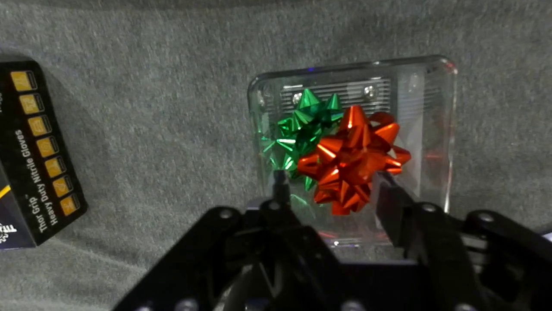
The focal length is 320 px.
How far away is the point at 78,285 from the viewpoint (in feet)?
1.04

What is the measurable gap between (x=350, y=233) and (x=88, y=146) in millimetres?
236

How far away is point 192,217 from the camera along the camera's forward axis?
0.28 metres

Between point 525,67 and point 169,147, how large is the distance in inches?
10.68

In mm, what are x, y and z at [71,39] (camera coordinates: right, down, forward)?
(-156, -90, 242)

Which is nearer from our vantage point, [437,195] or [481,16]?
[481,16]

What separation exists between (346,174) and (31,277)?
337 mm

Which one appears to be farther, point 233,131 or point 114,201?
point 114,201

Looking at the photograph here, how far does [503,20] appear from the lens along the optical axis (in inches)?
8.37

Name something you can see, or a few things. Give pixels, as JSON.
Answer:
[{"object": "clear case", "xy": [435, 129]}]

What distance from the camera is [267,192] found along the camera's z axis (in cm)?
26.6

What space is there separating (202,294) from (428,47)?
0.717 feet

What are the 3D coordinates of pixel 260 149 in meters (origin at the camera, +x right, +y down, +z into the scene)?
(-0.012, -0.006, 0.255)

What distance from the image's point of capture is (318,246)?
0.09m

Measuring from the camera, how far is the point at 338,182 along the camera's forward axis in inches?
7.38

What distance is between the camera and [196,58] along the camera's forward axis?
23.9 cm

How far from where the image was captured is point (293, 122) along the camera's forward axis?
22.3cm
